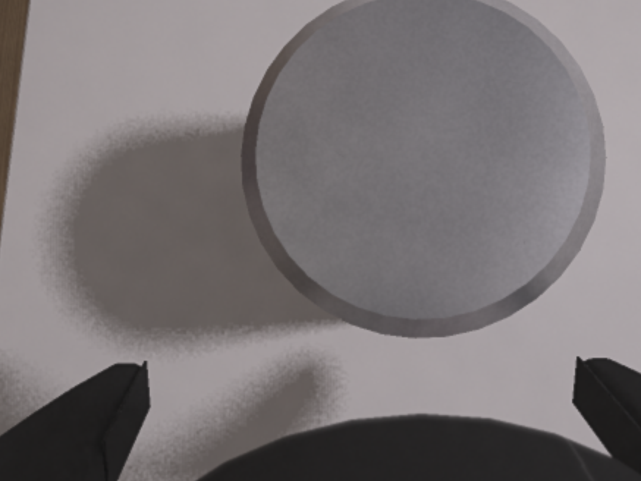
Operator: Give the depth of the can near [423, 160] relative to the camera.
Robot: approx. 13.7 cm
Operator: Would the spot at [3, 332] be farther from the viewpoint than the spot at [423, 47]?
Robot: yes
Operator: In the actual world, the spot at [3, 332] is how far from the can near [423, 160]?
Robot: approx. 19.4 cm
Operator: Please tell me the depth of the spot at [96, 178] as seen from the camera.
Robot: approx. 25.9 cm
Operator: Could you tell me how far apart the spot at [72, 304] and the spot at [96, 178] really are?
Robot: approx. 4.9 cm
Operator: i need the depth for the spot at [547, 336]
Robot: approx. 23.8 cm
